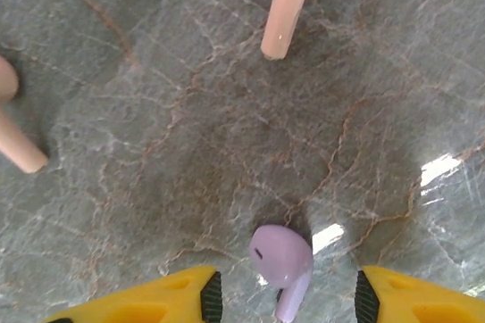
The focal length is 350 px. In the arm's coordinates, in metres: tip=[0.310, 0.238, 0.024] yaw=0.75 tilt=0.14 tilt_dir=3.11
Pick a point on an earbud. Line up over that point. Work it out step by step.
Earbud: pixel (282, 258)
Where the gripper would land: (289, 281)
Offset right in the image ≈ -0.002 m
Offset up in the image ≈ 0.008 m
Image right, in the arm's axes = (cos(yaw), sin(yaw)) = (cos(0.75), sin(0.75)) = (0.732, 0.682)
Image up, in the arm's axes = (-sin(yaw), cos(yaw)) = (-0.682, 0.732)
Move = offset right × image right + offset up × image up = -0.002 × (0.732, 0.682) + 0.008 × (-0.682, 0.732) = (-0.007, 0.004) m
New position = tip + move = (0.310, 0.238) + (-0.007, 0.004) = (0.303, 0.242) m
Length of the move = √((-0.007)² + 0.004²) = 0.008 m
Lined up before moving (within 0.02 m)? 0.008 < 0.02, so yes
